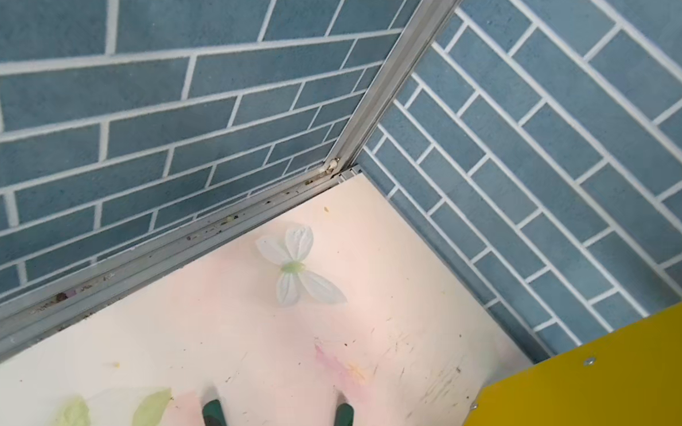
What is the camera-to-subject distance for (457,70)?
534 mm

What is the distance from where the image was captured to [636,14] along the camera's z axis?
17.02 inches

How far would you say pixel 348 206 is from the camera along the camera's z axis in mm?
543

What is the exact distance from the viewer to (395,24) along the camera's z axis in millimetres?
493

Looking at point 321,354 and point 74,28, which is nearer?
point 74,28

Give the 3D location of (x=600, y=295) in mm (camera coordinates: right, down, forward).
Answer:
(320, 100, 512)

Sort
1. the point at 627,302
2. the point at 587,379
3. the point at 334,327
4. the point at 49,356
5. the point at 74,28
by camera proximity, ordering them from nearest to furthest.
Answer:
the point at 74,28
the point at 49,356
the point at 587,379
the point at 334,327
the point at 627,302

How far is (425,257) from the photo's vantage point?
0.56m

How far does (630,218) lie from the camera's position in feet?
1.56

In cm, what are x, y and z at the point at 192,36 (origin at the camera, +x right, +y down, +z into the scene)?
(-10.4, -11.1, 27.3)

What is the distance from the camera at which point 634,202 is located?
469mm

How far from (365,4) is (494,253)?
13.82 inches

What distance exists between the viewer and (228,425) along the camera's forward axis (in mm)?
292

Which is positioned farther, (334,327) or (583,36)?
(583,36)

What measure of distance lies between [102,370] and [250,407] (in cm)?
12.3

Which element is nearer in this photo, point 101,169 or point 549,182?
point 101,169

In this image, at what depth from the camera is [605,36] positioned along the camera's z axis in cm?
44.9

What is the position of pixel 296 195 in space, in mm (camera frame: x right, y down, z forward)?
(-65, -18, 531)

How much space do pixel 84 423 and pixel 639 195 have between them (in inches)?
22.50

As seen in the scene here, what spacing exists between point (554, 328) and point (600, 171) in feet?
0.67

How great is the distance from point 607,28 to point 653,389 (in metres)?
0.33

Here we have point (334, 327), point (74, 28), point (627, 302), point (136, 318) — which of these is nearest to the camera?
point (74, 28)

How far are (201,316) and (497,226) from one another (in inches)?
16.25
